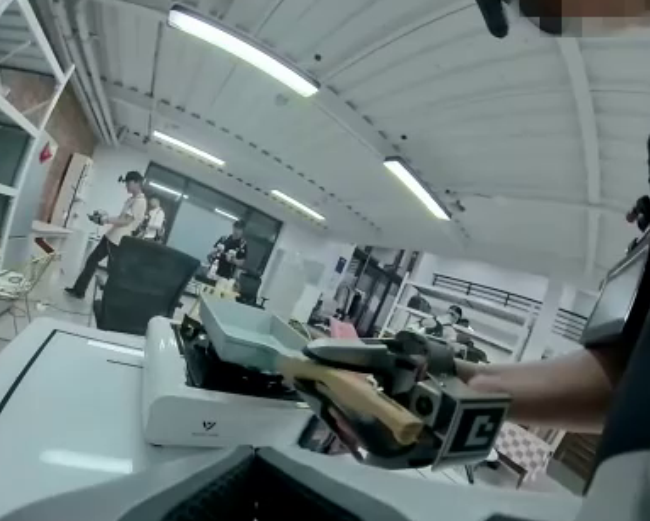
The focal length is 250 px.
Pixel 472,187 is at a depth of 310 centimeters.
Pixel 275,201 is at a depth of 516 centimeters.
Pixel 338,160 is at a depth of 367 centimeters.
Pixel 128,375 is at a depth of 27 centimeters.
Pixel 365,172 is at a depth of 373 centimeters.
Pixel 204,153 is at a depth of 379 centimeters.
